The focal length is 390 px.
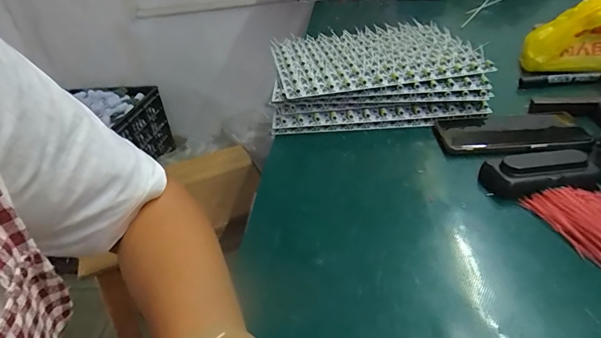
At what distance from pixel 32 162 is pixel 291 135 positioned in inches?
13.36

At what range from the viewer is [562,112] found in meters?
0.497

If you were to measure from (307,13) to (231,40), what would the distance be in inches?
17.63

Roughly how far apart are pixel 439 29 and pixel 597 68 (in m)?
0.238

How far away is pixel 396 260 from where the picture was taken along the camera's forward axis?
33.6cm

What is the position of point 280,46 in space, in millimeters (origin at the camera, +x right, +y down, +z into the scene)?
(-35, -216, 697)

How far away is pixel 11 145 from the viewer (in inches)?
8.65

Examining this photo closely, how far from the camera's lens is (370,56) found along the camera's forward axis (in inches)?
24.19

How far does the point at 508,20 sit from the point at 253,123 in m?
0.940

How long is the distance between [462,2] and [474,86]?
1.984 feet

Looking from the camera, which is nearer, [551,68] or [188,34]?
[551,68]

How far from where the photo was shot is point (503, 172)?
392mm

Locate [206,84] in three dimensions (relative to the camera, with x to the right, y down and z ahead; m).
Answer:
(-0.408, -0.367, 1.707)

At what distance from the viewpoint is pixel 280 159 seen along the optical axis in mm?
491

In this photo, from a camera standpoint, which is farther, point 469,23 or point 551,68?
point 469,23

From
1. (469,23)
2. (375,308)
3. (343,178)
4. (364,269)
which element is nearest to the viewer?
(375,308)

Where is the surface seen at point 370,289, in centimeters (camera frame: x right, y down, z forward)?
(5.6, 9.6, 31.4)

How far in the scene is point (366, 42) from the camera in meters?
0.680

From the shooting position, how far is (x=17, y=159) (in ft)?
0.734

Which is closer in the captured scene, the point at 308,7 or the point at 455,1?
the point at 455,1

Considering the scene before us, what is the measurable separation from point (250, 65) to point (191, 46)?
30.4 cm

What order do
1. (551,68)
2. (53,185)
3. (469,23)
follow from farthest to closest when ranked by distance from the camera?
(469,23) → (551,68) → (53,185)

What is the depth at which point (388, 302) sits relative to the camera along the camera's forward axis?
30.4 cm
